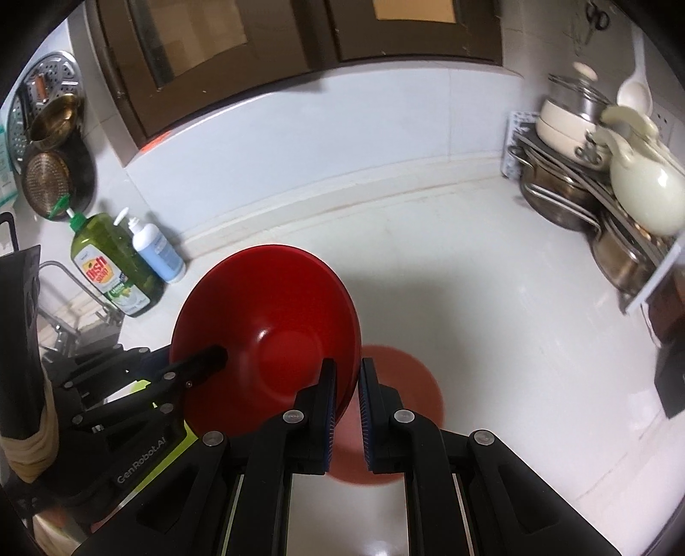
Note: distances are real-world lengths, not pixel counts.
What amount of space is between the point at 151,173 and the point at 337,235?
36.2 cm

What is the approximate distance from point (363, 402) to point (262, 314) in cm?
11.1

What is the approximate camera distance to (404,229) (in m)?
0.420

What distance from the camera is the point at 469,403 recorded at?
24.9 cm

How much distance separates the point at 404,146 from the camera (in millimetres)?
416

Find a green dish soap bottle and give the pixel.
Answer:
(113, 265)

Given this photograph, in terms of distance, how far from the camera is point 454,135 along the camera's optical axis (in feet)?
1.331

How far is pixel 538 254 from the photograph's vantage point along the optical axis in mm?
344

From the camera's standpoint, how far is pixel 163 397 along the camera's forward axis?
99mm

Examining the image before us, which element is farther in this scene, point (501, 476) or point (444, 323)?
point (444, 323)

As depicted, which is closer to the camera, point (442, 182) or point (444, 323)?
point (444, 323)

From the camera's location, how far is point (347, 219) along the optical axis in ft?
1.515

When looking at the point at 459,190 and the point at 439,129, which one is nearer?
the point at 439,129

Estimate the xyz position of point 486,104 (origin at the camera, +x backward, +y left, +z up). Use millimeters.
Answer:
(-351, -265, 361)

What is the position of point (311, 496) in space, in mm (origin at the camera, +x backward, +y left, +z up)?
(-218, 37, -213)

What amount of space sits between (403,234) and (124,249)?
0.494 metres

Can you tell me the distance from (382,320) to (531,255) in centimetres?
27.0

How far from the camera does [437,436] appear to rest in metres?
0.068
